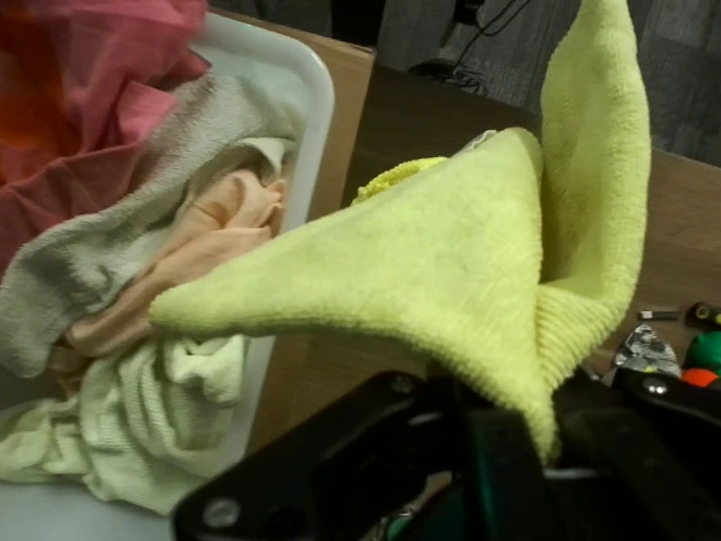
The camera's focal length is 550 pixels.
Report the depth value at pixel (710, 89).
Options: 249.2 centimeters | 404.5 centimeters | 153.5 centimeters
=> 153.5 centimeters
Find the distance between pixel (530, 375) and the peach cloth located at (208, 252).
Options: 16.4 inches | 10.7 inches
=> 10.7 inches
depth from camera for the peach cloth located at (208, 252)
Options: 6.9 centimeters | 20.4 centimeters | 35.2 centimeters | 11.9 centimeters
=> 35.2 centimeters
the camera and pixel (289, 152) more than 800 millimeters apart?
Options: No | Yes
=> No
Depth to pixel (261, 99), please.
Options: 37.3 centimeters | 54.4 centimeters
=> 37.3 centimeters
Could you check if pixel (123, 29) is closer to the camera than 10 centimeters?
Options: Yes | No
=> No
